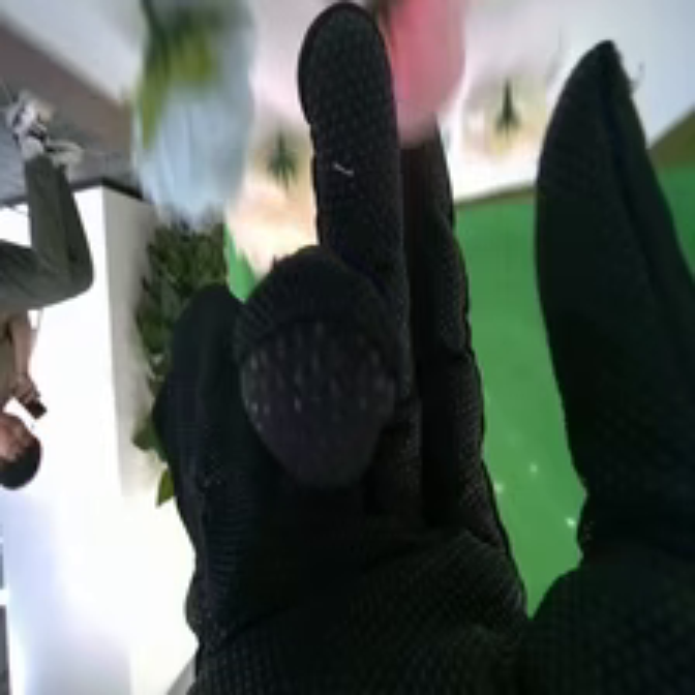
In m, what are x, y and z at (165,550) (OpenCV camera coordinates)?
(-1.438, 0.900, 2.707)

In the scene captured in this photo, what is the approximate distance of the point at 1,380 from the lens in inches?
70.37

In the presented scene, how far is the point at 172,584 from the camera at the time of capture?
2.749 metres

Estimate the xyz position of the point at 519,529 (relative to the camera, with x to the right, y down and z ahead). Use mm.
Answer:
(547, 336, 1129)

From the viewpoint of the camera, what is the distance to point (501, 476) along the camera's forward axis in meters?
1.136

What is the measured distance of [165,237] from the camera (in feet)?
8.553

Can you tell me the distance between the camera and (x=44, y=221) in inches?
69.80

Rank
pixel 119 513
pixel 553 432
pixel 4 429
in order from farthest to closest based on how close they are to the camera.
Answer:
1. pixel 119 513
2. pixel 4 429
3. pixel 553 432

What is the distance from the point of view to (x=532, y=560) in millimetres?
1127

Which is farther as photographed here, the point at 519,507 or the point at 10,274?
the point at 10,274

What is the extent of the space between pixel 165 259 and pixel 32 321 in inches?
31.58

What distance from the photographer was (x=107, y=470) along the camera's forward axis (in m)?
2.408

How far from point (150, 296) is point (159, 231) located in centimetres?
29.1

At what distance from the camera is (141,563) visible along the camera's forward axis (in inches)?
99.42

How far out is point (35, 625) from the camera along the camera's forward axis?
248.5 cm

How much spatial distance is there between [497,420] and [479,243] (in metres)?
0.327

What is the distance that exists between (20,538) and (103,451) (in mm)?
750

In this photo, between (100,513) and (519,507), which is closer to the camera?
(519,507)

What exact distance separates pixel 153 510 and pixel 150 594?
345mm

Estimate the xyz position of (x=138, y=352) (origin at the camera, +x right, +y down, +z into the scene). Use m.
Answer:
(-1.551, 0.030, 2.538)

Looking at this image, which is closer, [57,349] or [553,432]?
[553,432]

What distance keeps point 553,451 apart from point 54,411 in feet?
9.964

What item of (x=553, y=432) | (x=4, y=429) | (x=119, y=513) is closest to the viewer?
(x=553, y=432)
